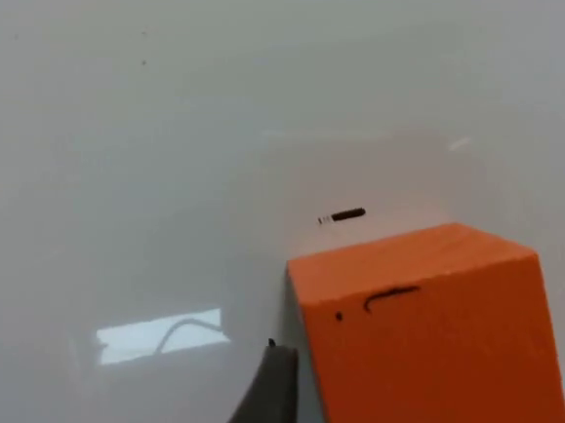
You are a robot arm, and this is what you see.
Prompt: Range to pixel [481, 220] in cm? Leave out the unit.
Response: 17.0

Prompt: I need the actual distance from pixel [198, 348] to pixel [481, 220], not the on-screen one. Give it in cm. Leave out the unit.
Response: 8.9

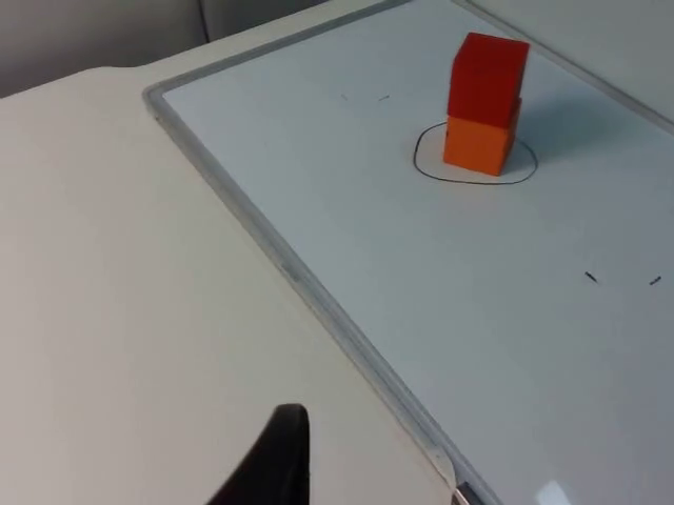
Prompt: Range to pixel [317, 155] in cm? Leave out the unit.
Response: 59.0

Prompt: I need the actual distance from pixel [284, 230] to pixel [600, 325], not the on-screen one. Give it in cm. Leave out the unit.
Response: 25.0

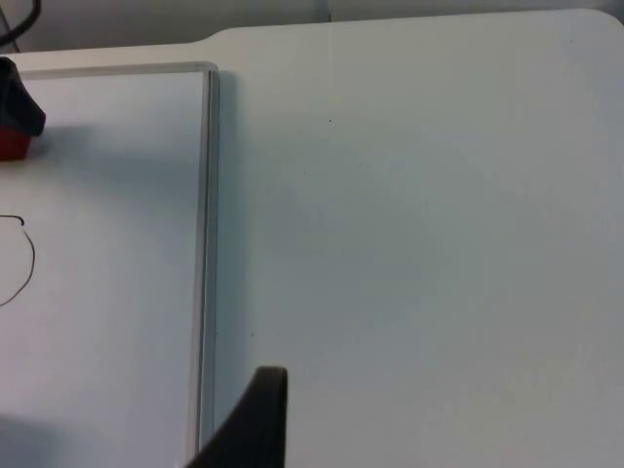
Prompt: Range to pixel [62, 130] in cm? Leave out the unit.
Response: 58.8

Prompt: I need the actual distance from pixel [142, 177] to pixel [188, 36], not the on-screen one. Give it in cm. Leave out the unit.
Response: 30.7

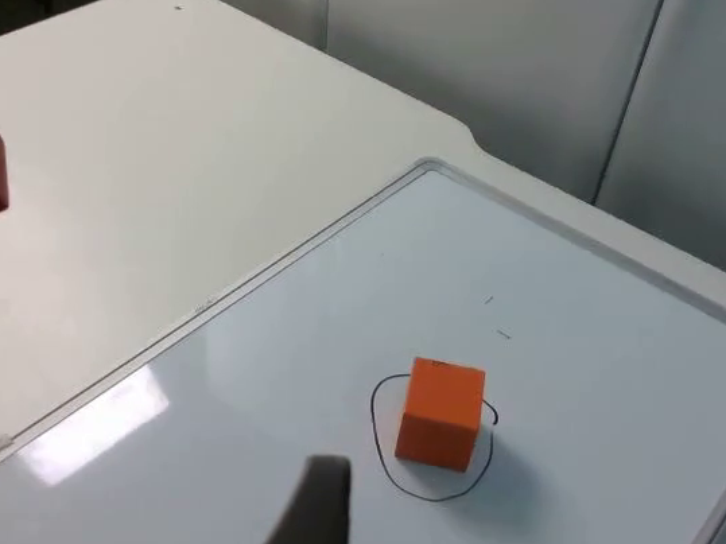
Prompt: Range to pixel [511, 146] in cm? Leave out the unit.
Response: 91.9

Prompt: I need the actual distance from pixel [47, 61] to pixel [511, 146], not the on-screen one. Give it in cm. Leave out the unit.
Response: 52.2

